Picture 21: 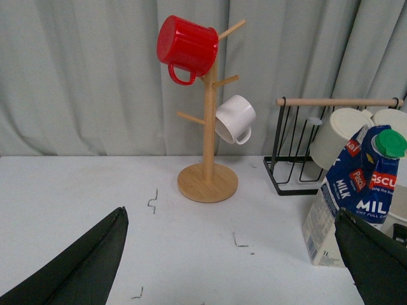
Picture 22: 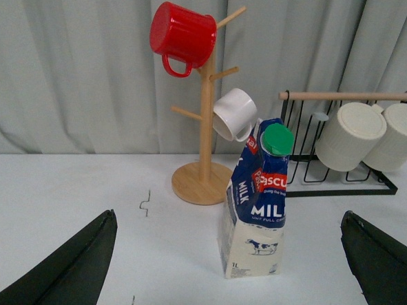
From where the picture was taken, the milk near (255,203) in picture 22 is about 288 millimetres away.
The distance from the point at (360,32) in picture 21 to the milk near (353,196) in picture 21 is 337 millimetres.
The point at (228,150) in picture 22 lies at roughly 638 millimetres from the camera.
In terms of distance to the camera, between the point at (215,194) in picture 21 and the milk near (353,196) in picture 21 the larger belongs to the point at (215,194) in picture 21.
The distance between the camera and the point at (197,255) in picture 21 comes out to 387 millimetres.
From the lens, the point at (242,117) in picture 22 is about 474 millimetres away.
